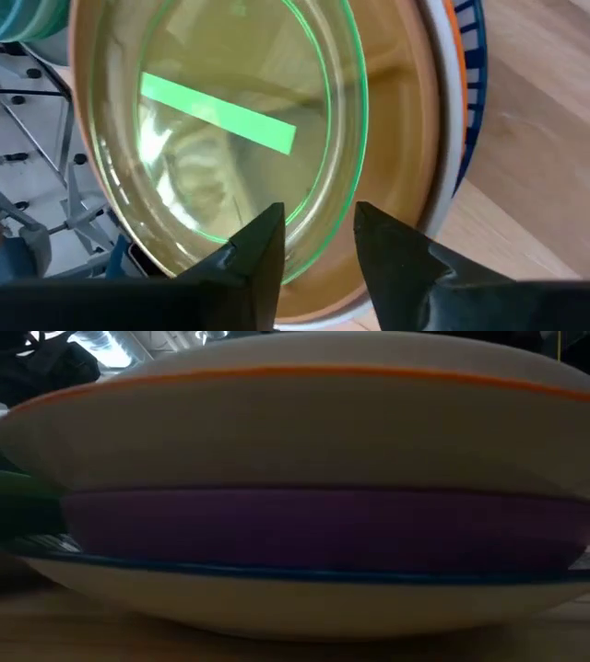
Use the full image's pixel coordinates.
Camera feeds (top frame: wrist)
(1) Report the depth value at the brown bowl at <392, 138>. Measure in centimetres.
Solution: 10.2 cm
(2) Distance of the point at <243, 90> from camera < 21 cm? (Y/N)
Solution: Y
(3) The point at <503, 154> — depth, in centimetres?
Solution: 12.7 cm
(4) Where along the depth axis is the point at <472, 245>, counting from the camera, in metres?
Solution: 0.145 m
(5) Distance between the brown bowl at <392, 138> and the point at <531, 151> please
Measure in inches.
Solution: 2.6 in
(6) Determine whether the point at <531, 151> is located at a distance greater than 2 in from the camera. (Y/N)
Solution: Y
